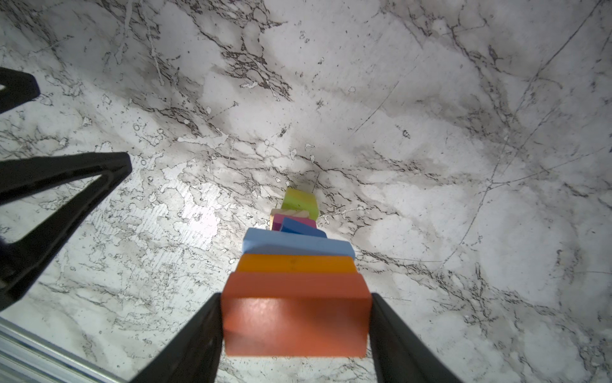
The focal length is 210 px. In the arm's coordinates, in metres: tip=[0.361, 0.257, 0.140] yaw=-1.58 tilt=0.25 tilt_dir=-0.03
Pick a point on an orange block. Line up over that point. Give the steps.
Orange block: at (290, 314)
Going straight down, the gripper lands at: (295, 306)
Offset right in the picture ≈ -0.002 m
Offset up in the picture ≈ 0.003 m
Picture right, in the arm's axes = (cos(yaw), sin(yaw)) = (cos(-1.58), sin(-1.58)) = (-0.009, -1.000)
Picture up, in the arm's axes = (-sin(yaw), cos(yaw)) = (1.000, -0.009)
Move = offset right × picture right + offset up × picture up = -0.002 × (-0.009, -1.000) + 0.003 × (1.000, -0.009) = (0.003, 0.002) m
Target = tip + move = (0.361, 0.257) + (0.003, 0.002) = (0.364, 0.259) m
Length of the move = √(0.003² + 0.002²) = 0.004 m
Lined up before moving (within 0.02 m)? 0.004 < 0.02, so yes
